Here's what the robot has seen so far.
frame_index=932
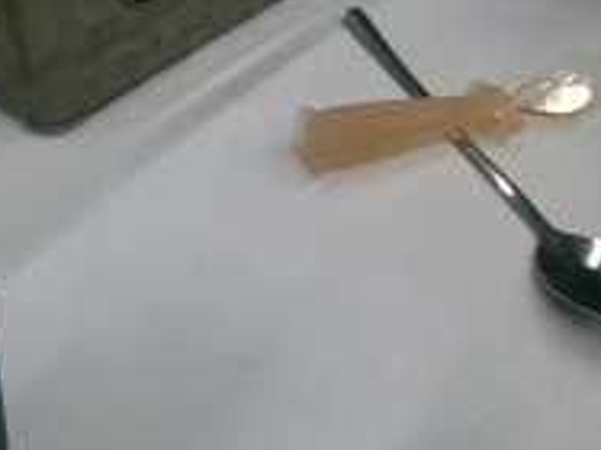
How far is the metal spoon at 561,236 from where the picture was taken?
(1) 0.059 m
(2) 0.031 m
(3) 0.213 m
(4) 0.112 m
3
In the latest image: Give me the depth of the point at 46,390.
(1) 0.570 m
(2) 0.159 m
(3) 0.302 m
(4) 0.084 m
2
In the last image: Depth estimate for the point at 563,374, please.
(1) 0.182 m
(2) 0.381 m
1
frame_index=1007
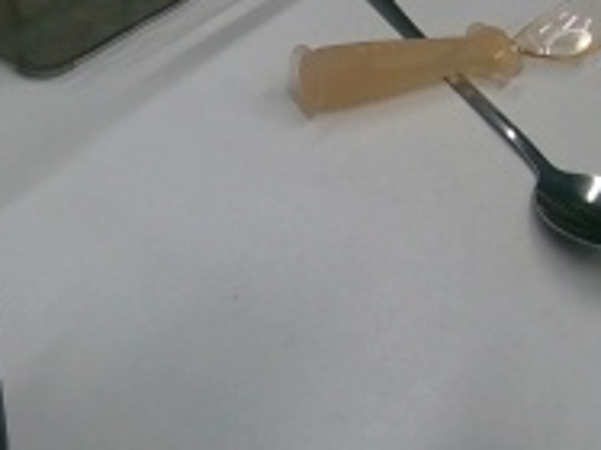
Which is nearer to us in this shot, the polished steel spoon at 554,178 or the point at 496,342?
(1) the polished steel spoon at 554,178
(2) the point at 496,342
2
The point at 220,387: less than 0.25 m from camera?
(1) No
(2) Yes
2
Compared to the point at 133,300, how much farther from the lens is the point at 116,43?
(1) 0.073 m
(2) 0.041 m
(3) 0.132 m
1
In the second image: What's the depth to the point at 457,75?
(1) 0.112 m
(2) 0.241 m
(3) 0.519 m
2
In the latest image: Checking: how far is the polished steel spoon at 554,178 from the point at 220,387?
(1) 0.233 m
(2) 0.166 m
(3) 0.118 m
3
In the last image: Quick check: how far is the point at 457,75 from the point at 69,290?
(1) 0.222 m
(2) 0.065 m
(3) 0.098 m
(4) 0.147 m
4
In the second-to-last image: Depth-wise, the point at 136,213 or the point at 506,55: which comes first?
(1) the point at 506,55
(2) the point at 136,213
2
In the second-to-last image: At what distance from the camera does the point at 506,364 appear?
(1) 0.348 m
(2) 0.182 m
2
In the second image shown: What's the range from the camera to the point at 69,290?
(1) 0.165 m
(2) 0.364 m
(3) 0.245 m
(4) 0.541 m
1
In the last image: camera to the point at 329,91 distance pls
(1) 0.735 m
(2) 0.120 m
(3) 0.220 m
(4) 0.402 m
3
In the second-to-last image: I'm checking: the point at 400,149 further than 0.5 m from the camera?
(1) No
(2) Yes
1
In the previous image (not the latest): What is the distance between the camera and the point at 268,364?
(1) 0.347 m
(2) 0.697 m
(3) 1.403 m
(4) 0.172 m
4
